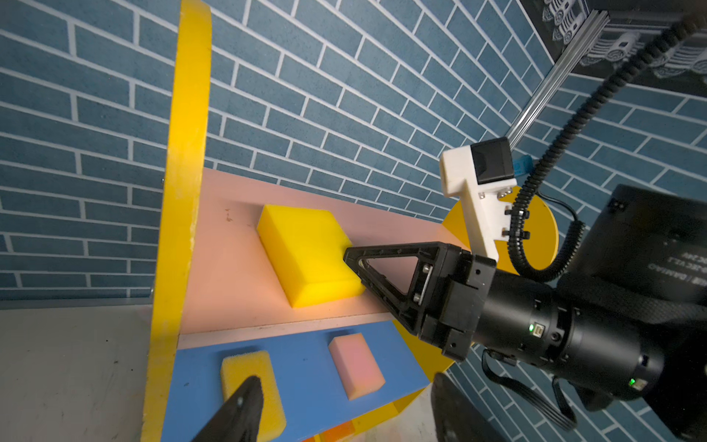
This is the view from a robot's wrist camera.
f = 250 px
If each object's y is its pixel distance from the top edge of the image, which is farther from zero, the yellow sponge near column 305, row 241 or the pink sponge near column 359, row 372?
The pink sponge
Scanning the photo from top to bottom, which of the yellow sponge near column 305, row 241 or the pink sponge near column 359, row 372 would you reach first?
The yellow sponge
